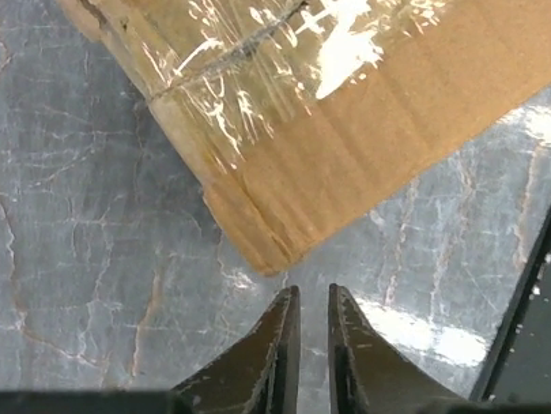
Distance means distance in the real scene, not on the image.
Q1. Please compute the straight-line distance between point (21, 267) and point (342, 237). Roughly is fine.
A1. The real-world distance between point (21, 267) and point (342, 237) is approximately 17 centimetres.

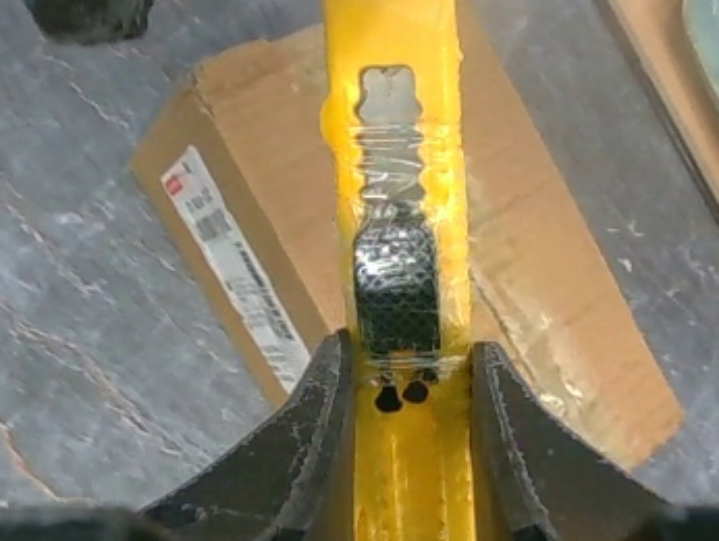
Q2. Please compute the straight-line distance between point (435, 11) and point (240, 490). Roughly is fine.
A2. The real-world distance between point (435, 11) and point (240, 490) is approximately 8 centimetres.

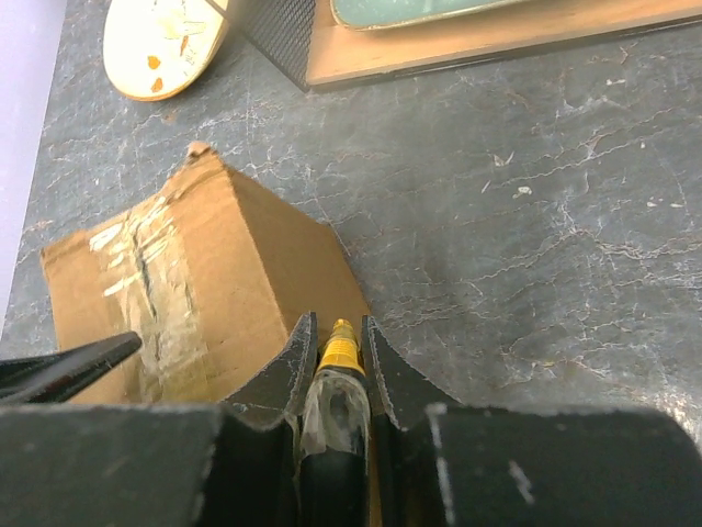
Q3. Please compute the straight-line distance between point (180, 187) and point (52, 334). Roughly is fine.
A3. The real-world distance between point (180, 187) and point (52, 334) is approximately 40 centimetres.

